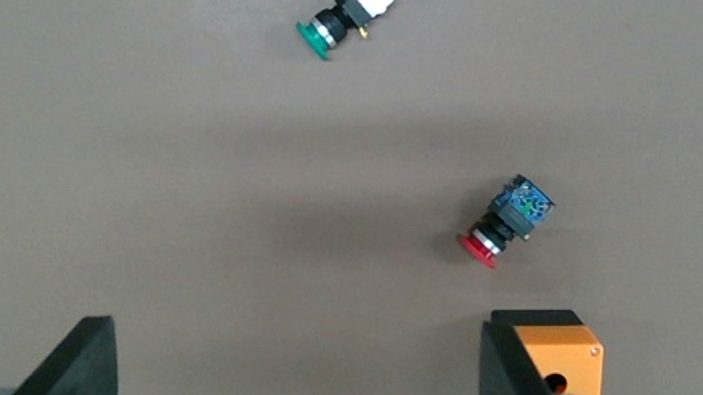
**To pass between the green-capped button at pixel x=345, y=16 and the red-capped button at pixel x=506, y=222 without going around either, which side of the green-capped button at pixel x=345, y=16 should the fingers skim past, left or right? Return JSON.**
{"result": "right"}

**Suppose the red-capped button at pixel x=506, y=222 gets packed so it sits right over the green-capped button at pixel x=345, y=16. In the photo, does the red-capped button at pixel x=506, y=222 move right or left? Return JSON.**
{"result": "left"}

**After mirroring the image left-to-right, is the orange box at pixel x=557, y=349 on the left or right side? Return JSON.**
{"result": "left"}

